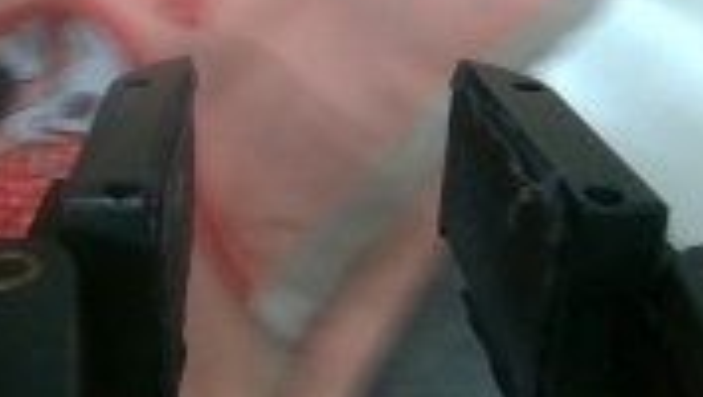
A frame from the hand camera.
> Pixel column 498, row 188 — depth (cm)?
9
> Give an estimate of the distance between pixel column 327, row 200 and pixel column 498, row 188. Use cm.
3
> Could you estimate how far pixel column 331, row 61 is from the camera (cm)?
12
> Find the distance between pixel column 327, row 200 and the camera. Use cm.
11
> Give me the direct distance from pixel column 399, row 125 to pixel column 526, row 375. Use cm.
4
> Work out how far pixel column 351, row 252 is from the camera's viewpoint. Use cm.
12
